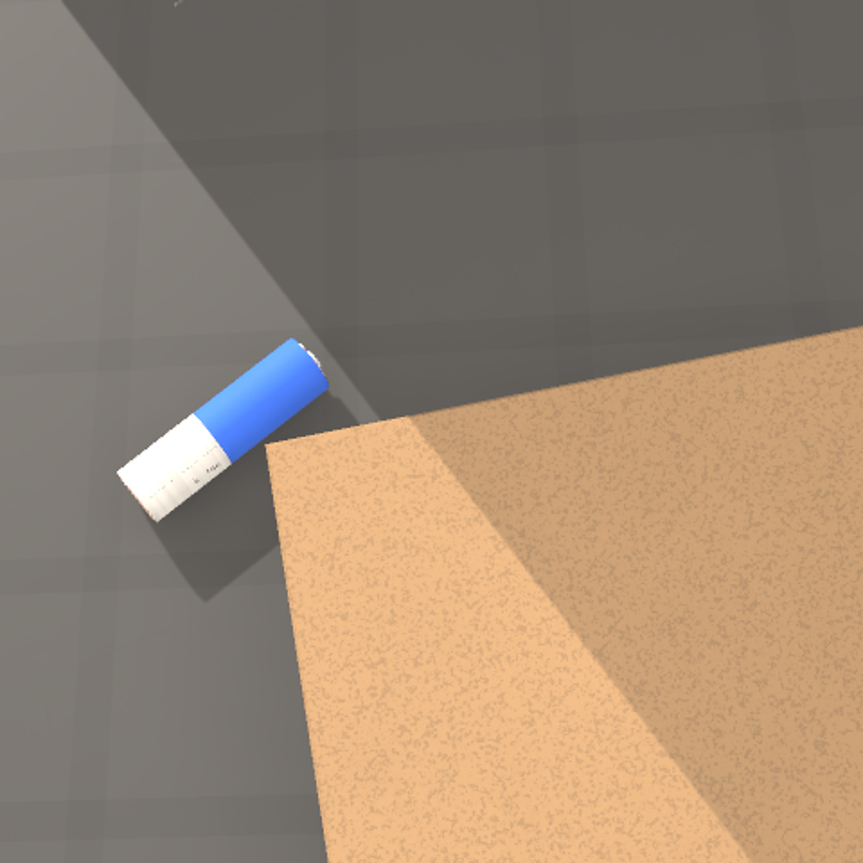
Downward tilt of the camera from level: 68°
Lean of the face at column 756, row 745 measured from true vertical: 90°
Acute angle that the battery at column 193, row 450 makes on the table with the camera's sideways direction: 40°
